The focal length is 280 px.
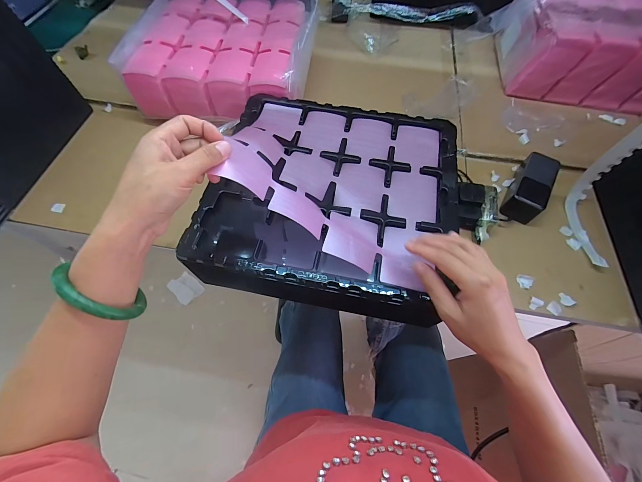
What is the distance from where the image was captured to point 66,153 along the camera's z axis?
56.7cm

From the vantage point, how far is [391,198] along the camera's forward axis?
43.1cm

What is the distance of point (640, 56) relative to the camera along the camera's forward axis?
21.91 inches

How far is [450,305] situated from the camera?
0.30m

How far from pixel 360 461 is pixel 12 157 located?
0.71 meters

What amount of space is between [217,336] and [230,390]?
20.4 centimetres

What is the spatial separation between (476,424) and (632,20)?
0.98m

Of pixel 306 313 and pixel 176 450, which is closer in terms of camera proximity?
pixel 306 313

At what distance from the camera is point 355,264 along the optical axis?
35.2 cm

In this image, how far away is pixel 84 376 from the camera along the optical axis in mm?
257

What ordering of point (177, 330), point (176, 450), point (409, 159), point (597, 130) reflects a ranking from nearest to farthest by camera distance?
point (409, 159) → point (597, 130) → point (176, 450) → point (177, 330)

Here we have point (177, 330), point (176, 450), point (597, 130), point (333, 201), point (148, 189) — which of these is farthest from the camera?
point (177, 330)

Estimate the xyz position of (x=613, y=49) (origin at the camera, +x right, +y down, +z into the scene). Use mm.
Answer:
(574, -375, 554)

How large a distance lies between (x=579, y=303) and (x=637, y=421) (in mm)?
762

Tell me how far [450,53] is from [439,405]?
2.742 ft

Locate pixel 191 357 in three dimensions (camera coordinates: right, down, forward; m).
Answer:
(-0.492, 0.443, 1.074)

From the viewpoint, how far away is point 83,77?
0.66 meters

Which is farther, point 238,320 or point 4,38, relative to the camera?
point 238,320

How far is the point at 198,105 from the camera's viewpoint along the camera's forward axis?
1.839 ft

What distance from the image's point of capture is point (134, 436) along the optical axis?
924mm

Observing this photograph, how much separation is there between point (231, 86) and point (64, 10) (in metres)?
0.74

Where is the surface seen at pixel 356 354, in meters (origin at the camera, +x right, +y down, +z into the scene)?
(0.133, 0.427, 1.059)
